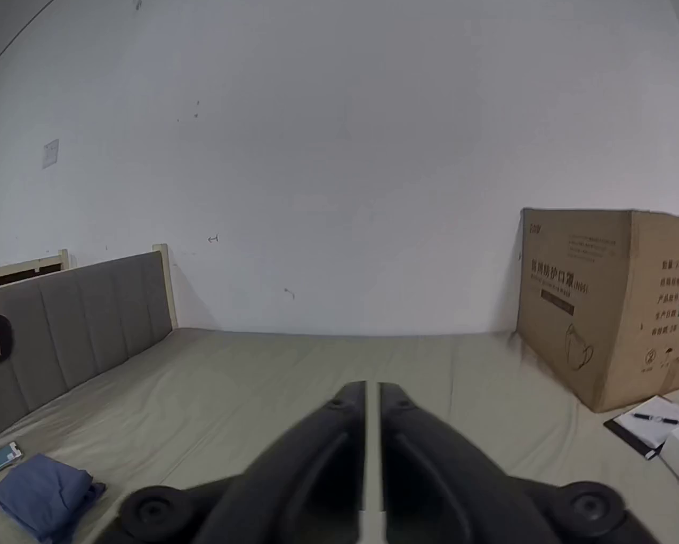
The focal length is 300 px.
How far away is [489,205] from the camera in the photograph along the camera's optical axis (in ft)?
3.388

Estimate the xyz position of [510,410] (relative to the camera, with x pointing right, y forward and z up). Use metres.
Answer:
(0.407, 0.611, -0.344)

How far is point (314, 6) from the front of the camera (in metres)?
0.967

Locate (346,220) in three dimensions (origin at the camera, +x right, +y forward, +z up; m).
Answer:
(0.026, 1.122, 0.194)

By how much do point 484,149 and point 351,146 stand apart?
50.8cm

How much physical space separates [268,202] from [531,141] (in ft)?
3.496

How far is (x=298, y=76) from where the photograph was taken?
104.1cm

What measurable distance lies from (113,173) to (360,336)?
1.445 meters

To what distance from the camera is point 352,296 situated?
3.843ft

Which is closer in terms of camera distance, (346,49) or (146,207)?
(346,49)

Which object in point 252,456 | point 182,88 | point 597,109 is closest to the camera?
point 252,456

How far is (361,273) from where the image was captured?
1.150 m

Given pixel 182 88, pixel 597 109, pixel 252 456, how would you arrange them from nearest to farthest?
pixel 252 456, pixel 597 109, pixel 182 88

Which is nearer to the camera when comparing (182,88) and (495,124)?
(495,124)

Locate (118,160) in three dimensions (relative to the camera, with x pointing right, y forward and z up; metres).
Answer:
(-1.131, 1.214, 0.538)

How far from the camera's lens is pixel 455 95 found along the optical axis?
96.8cm

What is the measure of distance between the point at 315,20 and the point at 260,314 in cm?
126.4

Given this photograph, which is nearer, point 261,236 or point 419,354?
point 419,354

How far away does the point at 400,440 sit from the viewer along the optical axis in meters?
0.072

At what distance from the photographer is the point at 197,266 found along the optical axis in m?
1.245

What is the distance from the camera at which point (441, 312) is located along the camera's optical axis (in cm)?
113.3

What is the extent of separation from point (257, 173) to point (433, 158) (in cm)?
68.1

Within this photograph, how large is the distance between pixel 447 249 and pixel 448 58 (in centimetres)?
76.4
